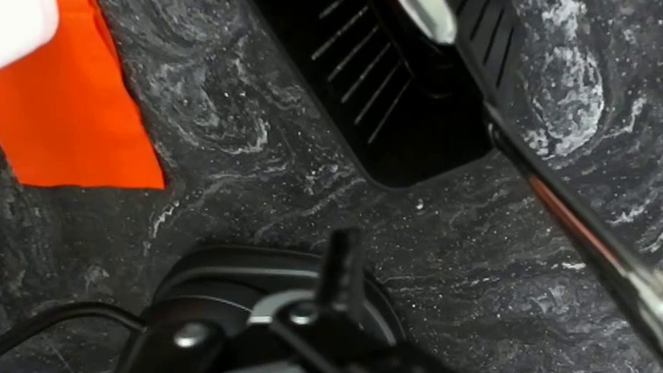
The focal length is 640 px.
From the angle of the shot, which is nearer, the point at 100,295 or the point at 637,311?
the point at 637,311

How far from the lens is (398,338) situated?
0.426m

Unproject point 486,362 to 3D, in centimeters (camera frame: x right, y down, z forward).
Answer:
(10.7, 12.1, 43.3)

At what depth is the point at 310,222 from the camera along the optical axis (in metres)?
0.423

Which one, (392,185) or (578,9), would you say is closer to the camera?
(392,185)

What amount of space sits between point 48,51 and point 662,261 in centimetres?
38.7

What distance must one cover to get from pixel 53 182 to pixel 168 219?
0.089 m

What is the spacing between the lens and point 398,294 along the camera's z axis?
1.409 feet

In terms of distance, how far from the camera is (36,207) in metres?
0.512

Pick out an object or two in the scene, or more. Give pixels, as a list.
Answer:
- tilted metal handle [597, 246]

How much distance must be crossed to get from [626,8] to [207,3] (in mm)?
220

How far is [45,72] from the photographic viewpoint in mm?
430

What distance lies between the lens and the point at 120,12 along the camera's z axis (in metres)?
0.390

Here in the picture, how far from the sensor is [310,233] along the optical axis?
0.427 meters

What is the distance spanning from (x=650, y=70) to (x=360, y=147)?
0.153 meters

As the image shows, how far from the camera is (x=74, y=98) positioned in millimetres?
433

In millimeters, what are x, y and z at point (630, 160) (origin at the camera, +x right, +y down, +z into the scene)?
(156, -14, 320)

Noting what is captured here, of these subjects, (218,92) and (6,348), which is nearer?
(6,348)
